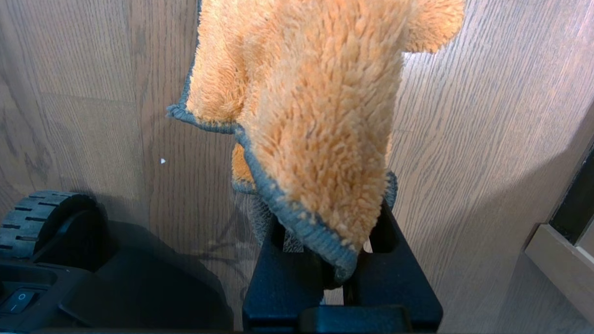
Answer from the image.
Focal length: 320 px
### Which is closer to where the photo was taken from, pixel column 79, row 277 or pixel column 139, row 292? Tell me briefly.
Pixel column 79, row 277, I think.

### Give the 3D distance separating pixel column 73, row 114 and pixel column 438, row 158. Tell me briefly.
Roughly 0.520 meters in a straight line.

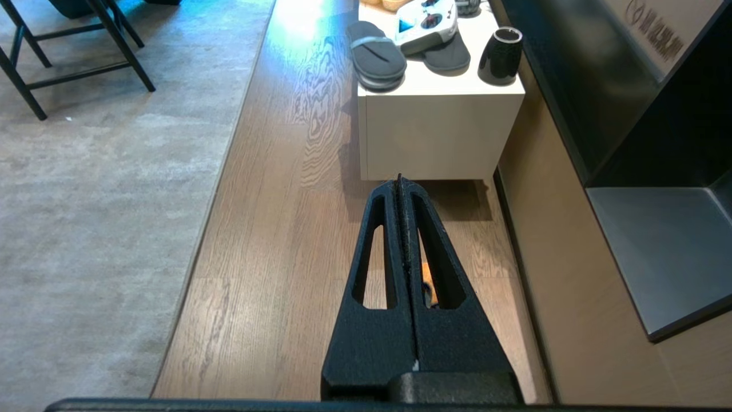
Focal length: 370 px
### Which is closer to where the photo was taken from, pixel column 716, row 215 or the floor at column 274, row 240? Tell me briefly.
Pixel column 716, row 215, I think.

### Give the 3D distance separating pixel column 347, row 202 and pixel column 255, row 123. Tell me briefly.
Roughly 0.516 meters in a straight line.

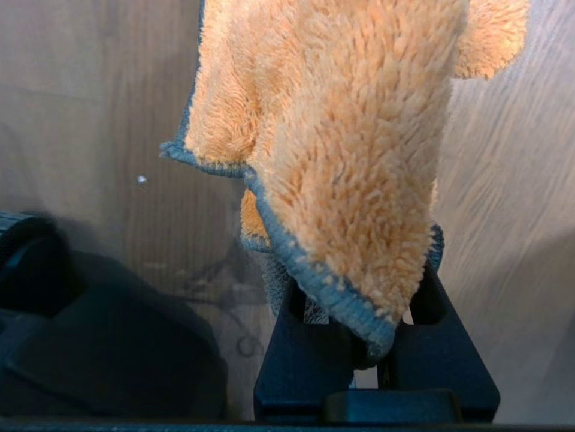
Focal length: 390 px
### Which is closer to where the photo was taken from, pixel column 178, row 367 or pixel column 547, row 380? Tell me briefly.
Pixel column 178, row 367, I think.

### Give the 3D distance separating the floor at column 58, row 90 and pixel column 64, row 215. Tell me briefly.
Roughly 0.152 meters in a straight line.

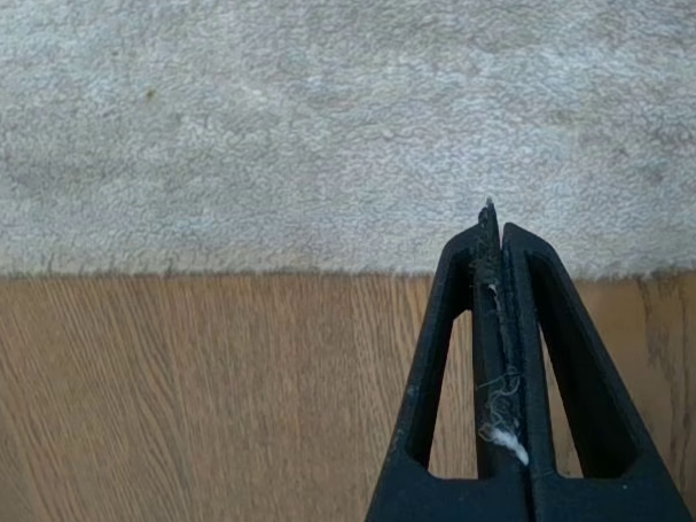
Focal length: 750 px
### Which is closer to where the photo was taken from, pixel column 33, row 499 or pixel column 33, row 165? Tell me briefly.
Pixel column 33, row 165, I think.

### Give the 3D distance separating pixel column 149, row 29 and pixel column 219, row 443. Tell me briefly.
Roughly 0.288 meters in a straight line.

